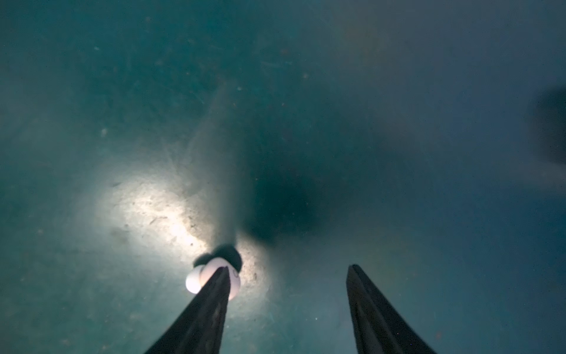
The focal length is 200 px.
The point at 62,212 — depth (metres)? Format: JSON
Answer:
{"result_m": 0.097}
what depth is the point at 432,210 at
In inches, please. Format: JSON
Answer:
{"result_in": 5.1}
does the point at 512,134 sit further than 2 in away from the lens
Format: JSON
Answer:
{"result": true}
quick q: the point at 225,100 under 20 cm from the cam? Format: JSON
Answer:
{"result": true}
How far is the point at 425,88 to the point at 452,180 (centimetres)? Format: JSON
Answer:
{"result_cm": 5.9}
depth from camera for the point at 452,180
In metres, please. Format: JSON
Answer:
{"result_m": 0.128}
